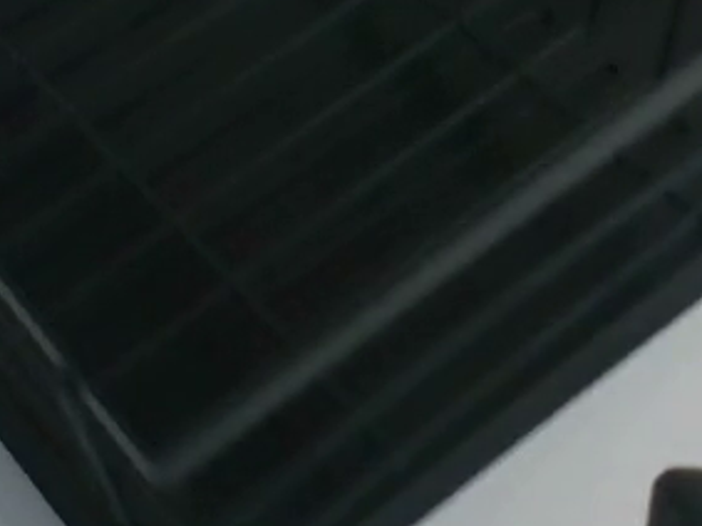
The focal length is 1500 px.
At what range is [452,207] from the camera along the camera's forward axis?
1.614ft

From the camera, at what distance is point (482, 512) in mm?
452

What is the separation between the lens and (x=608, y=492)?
45.2 centimetres

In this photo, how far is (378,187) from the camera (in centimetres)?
50.0

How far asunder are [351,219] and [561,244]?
0.225 feet

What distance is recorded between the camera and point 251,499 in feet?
1.429

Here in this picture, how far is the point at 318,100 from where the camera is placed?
0.521 metres

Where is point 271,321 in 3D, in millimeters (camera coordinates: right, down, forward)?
(-25, 18, 476)

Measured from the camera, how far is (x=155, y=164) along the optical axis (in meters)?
0.516

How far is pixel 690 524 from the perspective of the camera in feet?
0.345

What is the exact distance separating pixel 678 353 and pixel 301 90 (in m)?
0.154

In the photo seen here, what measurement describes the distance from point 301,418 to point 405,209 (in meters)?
0.082

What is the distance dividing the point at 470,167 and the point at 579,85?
4.7 cm

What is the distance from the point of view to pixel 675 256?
1.539ft

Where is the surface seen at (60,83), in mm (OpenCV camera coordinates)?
(-105, -66, 540)

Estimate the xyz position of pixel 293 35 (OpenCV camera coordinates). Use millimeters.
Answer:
(-20, -81, 538)

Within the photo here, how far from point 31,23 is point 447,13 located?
0.155 m

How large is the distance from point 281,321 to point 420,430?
0.060 meters
